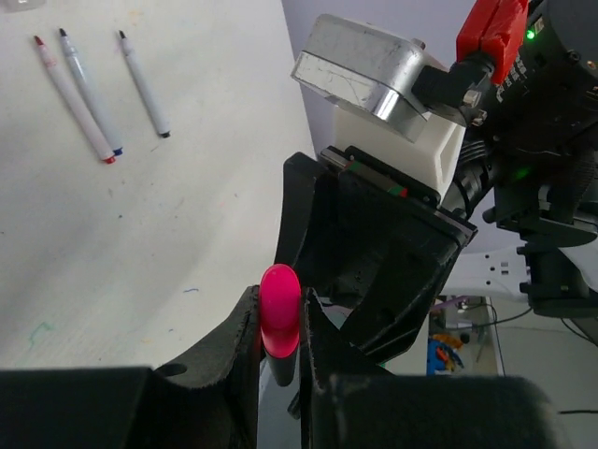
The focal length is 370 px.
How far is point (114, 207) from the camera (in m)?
0.28
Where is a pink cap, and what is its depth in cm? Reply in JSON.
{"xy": [278, 285], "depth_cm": 13.2}
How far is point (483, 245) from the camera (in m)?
0.79
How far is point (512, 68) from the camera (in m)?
0.16
